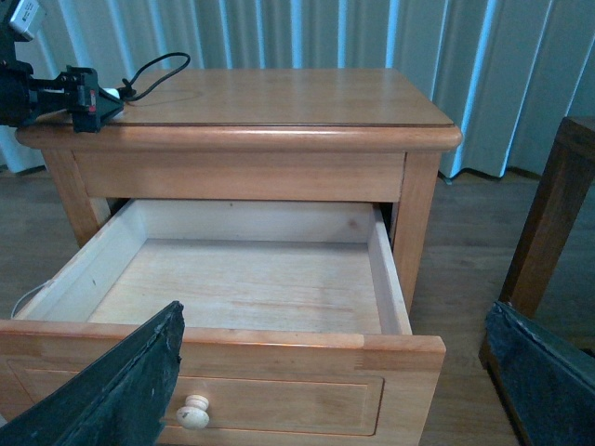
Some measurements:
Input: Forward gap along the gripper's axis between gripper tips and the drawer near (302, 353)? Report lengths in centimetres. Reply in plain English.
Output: Moving straight along its axis, the tool tip reaches the level of the drawer near (302, 353) after 10.8cm.
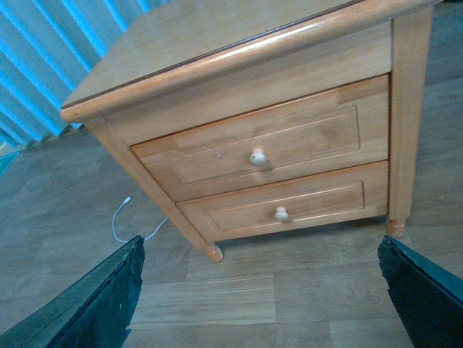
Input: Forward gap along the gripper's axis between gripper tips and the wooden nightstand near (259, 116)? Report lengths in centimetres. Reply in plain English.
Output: Moving straight along its axis, the tool tip reaches the level of the wooden nightstand near (259, 116) after 30.8cm.
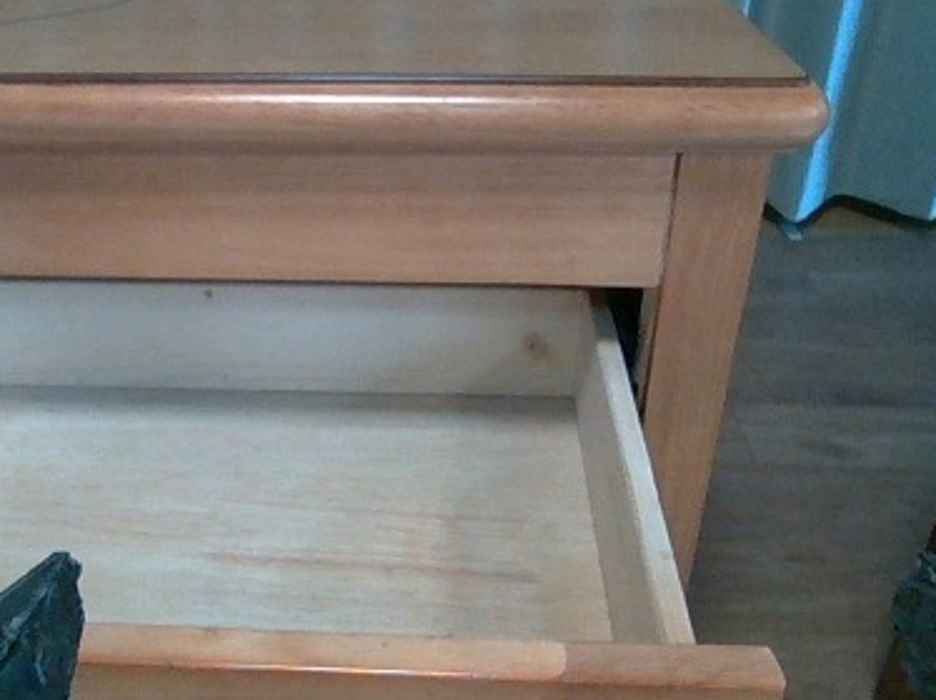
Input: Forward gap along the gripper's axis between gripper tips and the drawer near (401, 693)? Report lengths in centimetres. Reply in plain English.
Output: Moving straight along its axis, the tool tip reaches the level of the drawer near (401, 693) after 10.8cm.
